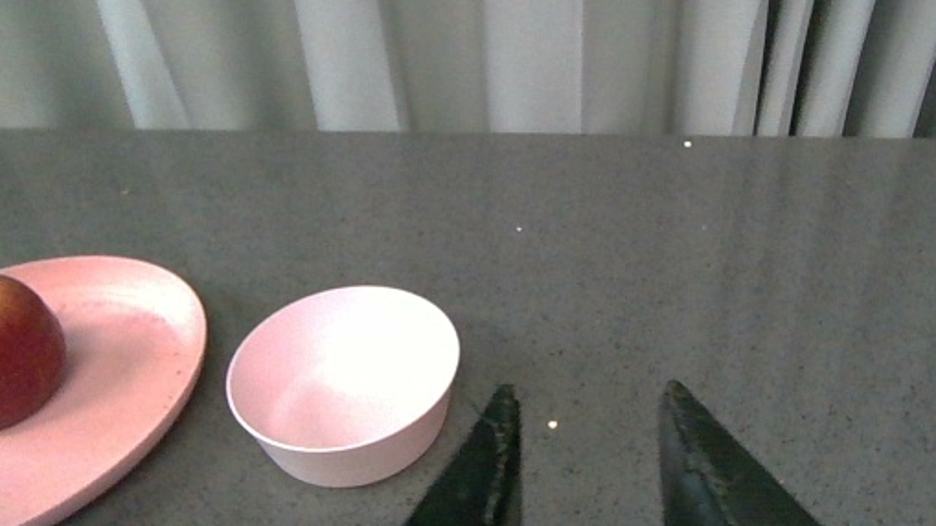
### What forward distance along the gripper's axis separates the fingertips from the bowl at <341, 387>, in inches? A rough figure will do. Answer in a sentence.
The fingertips would draw even with the bowl at <341, 387> after a forward move of 10 inches.

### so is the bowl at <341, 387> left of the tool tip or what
Yes

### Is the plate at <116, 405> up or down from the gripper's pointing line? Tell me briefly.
Move the gripper down.

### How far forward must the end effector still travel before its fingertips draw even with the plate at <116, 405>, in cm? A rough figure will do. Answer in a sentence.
Along the gripper's pointing direction, the plate at <116, 405> lies ahead of the fingertips by 23 centimeters.

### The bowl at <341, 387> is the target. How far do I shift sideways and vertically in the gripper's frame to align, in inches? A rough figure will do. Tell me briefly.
Shift 5 inches left and 9 inches down.

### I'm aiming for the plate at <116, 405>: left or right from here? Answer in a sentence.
To reach the plate at <116, 405>, the hand has to go left.

